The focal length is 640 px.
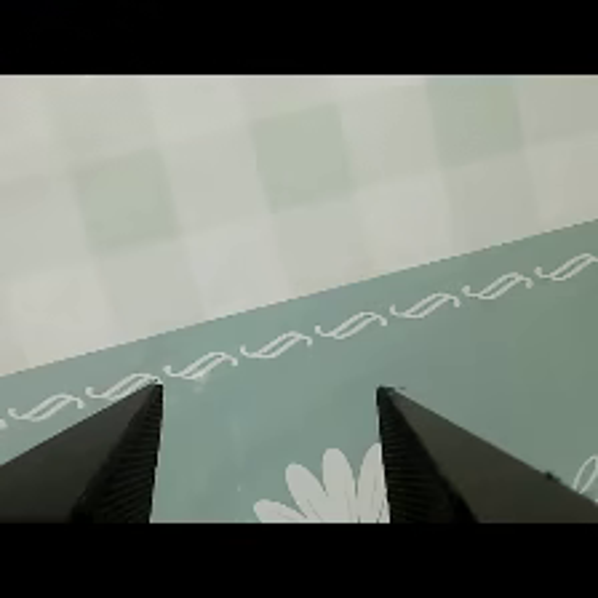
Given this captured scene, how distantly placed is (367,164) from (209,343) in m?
0.105

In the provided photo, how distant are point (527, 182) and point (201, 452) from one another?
0.629 feet

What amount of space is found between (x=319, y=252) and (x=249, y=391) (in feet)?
0.229

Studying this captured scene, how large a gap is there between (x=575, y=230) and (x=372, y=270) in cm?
9.6

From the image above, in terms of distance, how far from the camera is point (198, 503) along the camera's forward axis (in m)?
0.295

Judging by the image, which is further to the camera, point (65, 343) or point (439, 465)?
point (65, 343)

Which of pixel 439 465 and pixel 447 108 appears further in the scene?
pixel 447 108

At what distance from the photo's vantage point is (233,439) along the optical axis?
0.959ft

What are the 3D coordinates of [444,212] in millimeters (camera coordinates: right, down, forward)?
(75, -44, 288)

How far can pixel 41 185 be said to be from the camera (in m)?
0.271

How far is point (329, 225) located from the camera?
0.933ft

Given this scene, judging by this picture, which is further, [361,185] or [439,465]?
[361,185]

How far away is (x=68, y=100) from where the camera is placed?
0.876ft

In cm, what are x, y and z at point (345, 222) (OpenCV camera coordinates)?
(3.0, -3.8, 28.5)

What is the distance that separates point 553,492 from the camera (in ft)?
0.255

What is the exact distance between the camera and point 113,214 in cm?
27.5

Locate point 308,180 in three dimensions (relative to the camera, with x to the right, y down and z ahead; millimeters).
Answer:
(13, -57, 281)

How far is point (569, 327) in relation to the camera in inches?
11.78

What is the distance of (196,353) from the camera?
0.286 metres

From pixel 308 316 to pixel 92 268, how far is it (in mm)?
97

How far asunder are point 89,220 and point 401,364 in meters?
0.153
